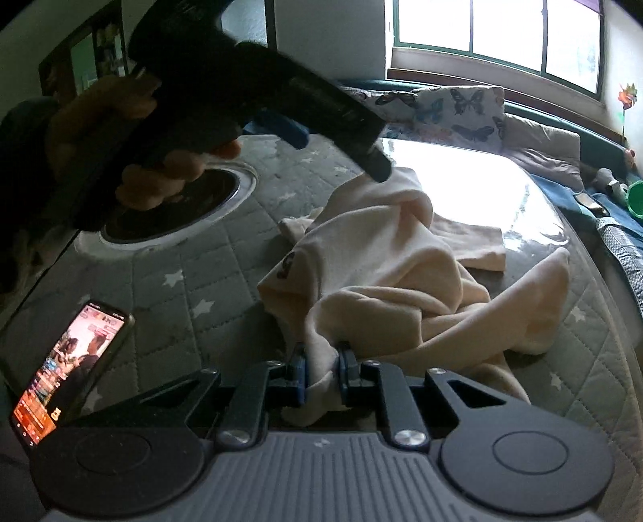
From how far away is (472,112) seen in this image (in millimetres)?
1406

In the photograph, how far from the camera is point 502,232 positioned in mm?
312

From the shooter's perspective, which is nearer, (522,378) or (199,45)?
(199,45)

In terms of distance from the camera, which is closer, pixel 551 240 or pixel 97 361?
pixel 97 361

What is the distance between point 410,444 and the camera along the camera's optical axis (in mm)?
54

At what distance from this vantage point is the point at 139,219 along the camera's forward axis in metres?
0.391

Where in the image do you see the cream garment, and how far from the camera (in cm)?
[386, 257], 18.1 cm

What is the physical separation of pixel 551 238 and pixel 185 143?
40.6cm

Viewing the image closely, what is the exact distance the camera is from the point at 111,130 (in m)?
0.113

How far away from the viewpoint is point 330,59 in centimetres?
165.0

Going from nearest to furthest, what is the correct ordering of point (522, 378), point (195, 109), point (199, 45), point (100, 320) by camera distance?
point (199, 45), point (195, 109), point (522, 378), point (100, 320)

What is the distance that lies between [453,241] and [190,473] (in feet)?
1.011

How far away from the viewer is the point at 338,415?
177mm

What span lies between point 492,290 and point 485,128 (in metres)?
1.694

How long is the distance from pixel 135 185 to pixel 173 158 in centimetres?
2.7

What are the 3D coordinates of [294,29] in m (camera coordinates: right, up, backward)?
(-0.187, 1.751, -1.549)

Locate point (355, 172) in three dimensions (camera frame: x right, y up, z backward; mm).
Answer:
(54, 172, -452)

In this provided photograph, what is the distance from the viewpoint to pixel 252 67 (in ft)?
0.365
